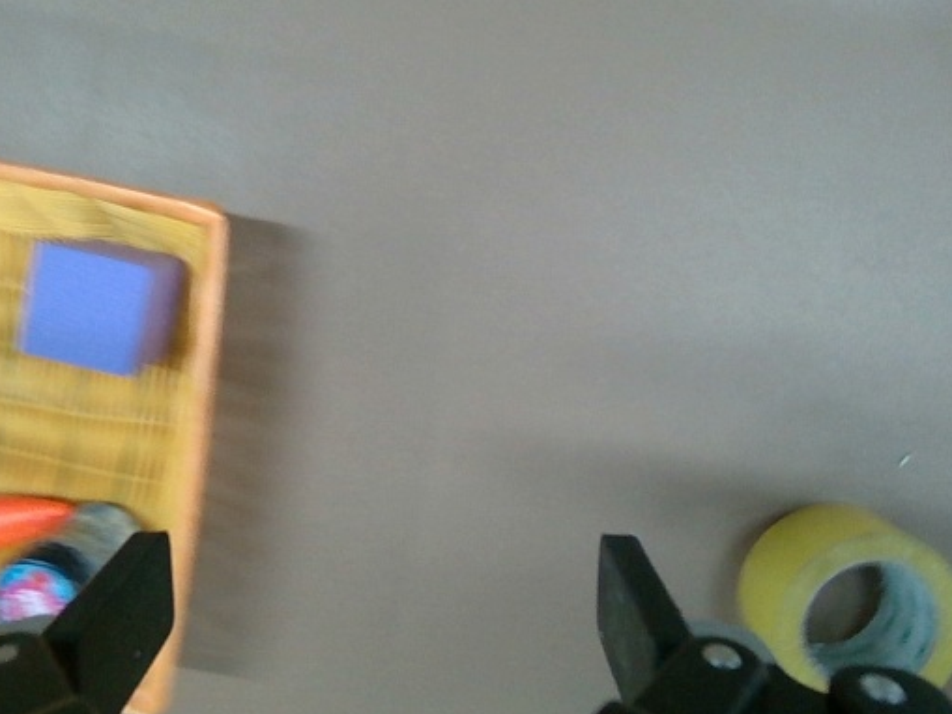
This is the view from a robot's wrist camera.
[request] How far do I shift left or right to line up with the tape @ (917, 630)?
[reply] 0.291 m to the right
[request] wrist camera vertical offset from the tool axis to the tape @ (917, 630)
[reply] 0.149 m down
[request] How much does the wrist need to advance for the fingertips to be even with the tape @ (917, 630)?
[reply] 0.239 m
